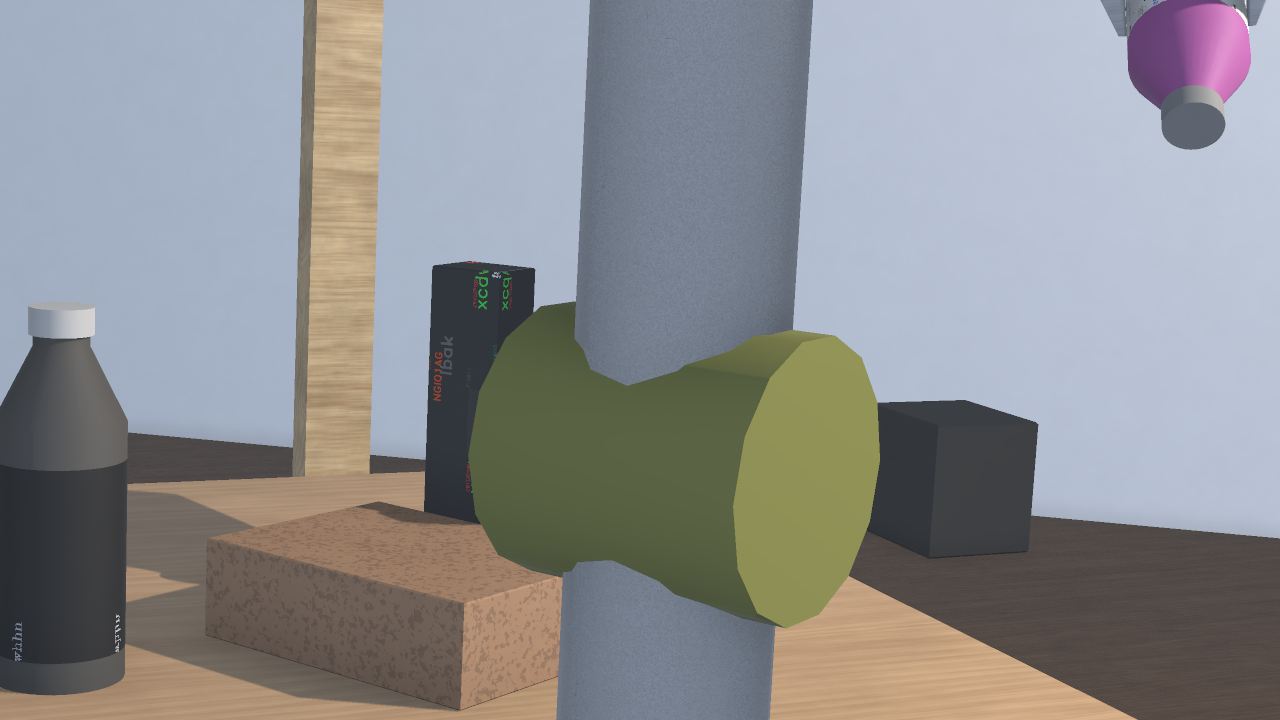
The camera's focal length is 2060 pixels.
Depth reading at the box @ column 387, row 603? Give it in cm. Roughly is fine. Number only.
98
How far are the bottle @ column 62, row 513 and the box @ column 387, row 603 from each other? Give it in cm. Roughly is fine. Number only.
16
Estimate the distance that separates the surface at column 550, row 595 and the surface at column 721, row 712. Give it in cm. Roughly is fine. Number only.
33
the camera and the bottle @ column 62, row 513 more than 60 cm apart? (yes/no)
yes
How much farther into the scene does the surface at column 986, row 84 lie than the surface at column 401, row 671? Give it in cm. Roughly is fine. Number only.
346
